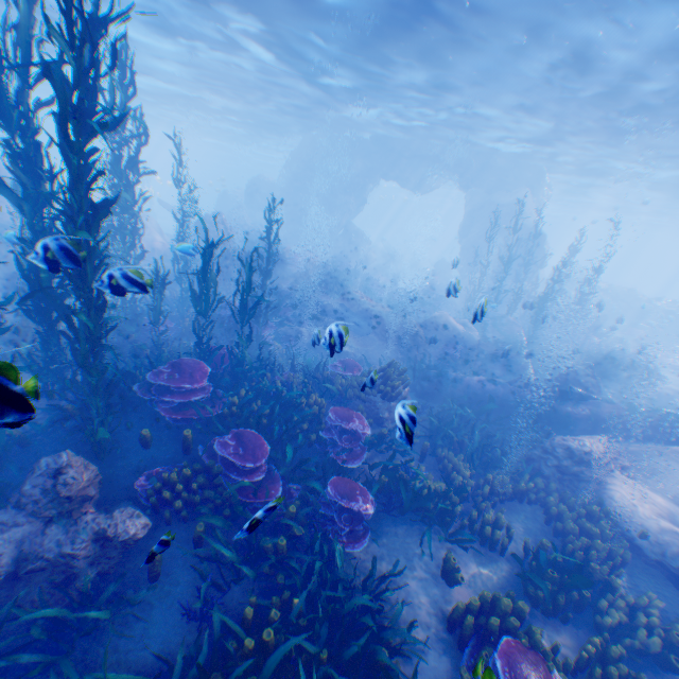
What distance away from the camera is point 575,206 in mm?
46656

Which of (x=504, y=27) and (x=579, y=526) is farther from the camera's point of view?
(x=504, y=27)

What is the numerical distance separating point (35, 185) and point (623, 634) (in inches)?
516

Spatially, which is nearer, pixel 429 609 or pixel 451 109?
pixel 429 609

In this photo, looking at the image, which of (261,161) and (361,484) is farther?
(261,161)

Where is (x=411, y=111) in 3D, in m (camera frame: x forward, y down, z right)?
(21.56, -14.45, 4.55)

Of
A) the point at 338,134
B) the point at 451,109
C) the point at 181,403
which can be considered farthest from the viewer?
the point at 338,134

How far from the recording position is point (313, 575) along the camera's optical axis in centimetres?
544

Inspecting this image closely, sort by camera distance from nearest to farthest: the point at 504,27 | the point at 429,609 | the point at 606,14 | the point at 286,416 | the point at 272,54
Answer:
1. the point at 429,609
2. the point at 286,416
3. the point at 606,14
4. the point at 504,27
5. the point at 272,54

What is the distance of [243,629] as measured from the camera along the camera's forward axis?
14.9ft

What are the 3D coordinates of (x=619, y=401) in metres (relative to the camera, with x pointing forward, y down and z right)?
(10.53, 1.93, 8.67)

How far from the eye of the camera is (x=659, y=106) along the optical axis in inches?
591

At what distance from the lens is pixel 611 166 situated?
2508cm

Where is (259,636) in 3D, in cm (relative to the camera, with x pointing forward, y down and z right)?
(453, 396, -107)

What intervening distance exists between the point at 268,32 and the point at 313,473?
18.2 meters

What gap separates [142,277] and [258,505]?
15.1 ft

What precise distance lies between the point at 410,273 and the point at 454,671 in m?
42.2

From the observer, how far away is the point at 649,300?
97.9 feet

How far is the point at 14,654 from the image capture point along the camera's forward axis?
13.2 feet

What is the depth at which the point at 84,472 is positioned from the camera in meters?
5.52

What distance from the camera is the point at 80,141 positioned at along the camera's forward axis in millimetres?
4516

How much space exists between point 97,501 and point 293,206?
33.7 meters

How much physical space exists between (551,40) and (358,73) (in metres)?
9.09
